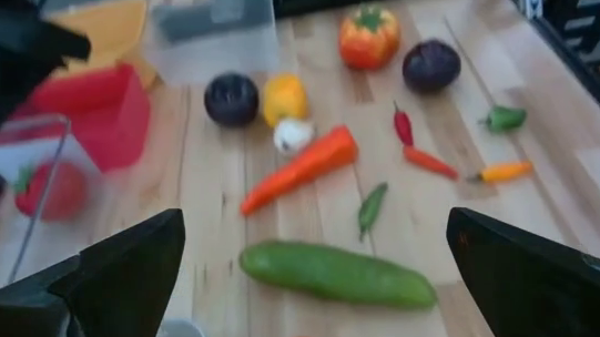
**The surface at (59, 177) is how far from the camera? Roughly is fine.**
0.36m

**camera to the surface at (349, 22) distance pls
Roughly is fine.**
0.46m

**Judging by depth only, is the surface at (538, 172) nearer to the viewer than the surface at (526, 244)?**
No

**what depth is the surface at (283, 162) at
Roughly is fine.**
0.41m

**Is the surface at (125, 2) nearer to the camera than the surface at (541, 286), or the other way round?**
The surface at (541, 286)

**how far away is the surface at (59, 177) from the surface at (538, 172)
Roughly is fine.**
0.49m

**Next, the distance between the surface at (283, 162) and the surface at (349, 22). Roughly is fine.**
0.20m

